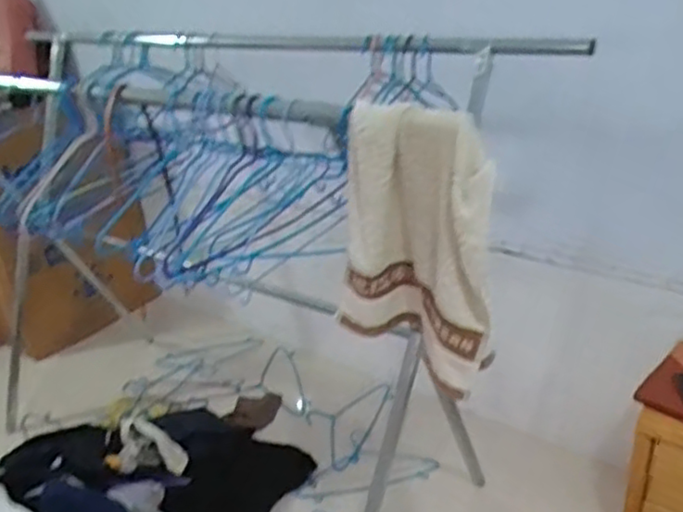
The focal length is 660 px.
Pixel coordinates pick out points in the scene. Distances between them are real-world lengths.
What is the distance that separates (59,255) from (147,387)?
24.13 inches

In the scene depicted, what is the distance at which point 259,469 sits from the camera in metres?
2.079

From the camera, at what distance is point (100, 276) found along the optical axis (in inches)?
107.70

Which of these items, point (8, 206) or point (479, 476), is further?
point (479, 476)

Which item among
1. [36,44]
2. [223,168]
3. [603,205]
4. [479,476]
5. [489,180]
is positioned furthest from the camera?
[36,44]

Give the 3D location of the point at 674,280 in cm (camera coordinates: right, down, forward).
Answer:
(87.0, 6.3, 176.1)

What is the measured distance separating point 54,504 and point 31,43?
1632mm

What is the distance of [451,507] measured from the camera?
1978 millimetres

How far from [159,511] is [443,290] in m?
1.180

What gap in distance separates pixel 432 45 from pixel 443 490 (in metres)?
1.302

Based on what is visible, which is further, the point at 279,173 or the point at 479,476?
the point at 479,476

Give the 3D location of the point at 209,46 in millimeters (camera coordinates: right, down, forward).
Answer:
(-345, -549, 1732)

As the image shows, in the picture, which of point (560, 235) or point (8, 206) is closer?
point (8, 206)

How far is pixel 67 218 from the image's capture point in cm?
125.0

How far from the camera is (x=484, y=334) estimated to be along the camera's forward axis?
3.025ft

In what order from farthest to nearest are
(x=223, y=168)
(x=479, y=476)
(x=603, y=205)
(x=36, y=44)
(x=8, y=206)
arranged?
(x=36, y=44) → (x=479, y=476) → (x=603, y=205) → (x=8, y=206) → (x=223, y=168)

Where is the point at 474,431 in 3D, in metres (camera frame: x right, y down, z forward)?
(0.411, 0.543, 2.059)

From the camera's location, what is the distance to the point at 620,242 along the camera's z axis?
1820 millimetres

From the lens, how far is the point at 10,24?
2.239 metres

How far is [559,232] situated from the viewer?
1.882 metres

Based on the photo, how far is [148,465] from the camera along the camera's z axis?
6.191 ft

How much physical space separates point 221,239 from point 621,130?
3.720 ft

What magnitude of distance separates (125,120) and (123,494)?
3.464ft
